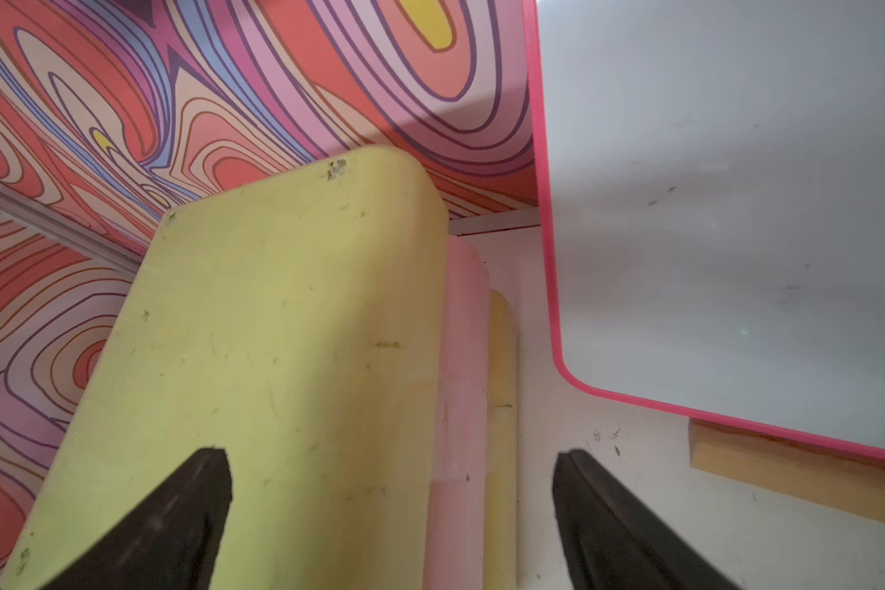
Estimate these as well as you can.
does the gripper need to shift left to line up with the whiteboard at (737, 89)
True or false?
False.
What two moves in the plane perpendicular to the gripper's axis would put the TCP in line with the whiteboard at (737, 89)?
It's 132 mm right and 79 mm up in the gripper's frame.
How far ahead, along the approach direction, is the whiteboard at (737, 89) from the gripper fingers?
The whiteboard at (737, 89): 98 mm.
